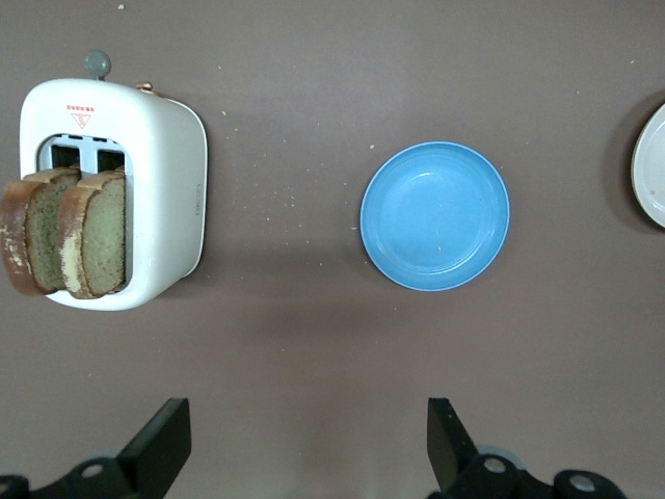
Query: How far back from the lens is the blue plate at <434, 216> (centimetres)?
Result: 54.7
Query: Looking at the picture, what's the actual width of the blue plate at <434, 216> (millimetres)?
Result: 200
